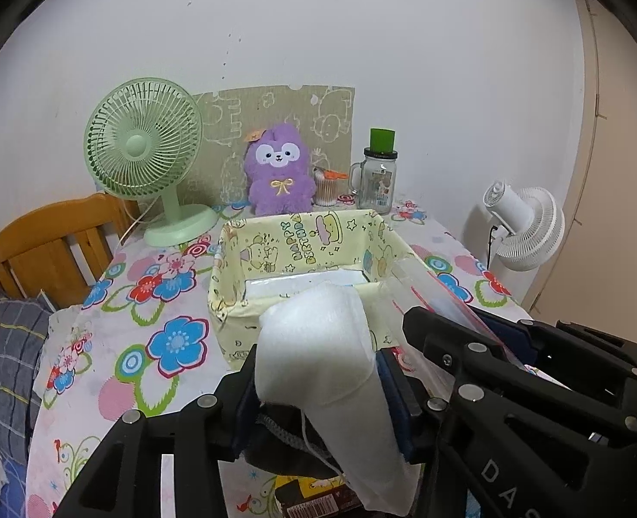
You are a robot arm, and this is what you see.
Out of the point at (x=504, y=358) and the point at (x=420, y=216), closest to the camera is the point at (x=504, y=358).
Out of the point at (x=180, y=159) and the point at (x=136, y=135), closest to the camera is the point at (x=136, y=135).
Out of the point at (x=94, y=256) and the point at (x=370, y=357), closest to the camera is the point at (x=370, y=357).
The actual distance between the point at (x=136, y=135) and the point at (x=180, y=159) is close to 4 inches.
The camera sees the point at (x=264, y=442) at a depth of 3 inches.
